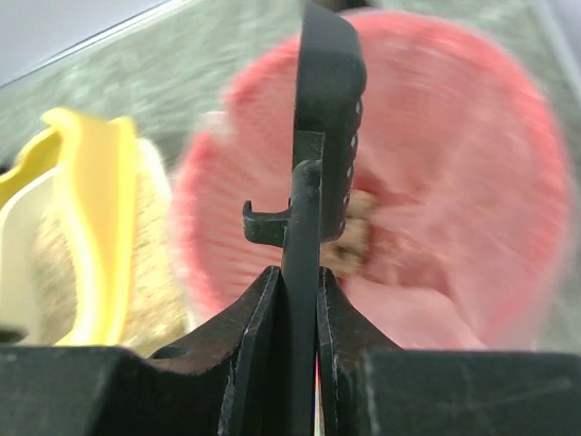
Query: Point to a scoop.
Result: column 326, row 101
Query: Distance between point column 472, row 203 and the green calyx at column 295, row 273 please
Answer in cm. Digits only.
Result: not in the image
Query: Find the depth of point column 243, row 248. Answer in cm. Digits only.
Result: 35.0
Query: Say the depth of point column 373, row 327. Answer in cm. Digits only.
Result: 9.0
Query: Where in the image do you see the bin, and how far from the camera (in cm)?
Result: column 475, row 186, 28.8 centimetres
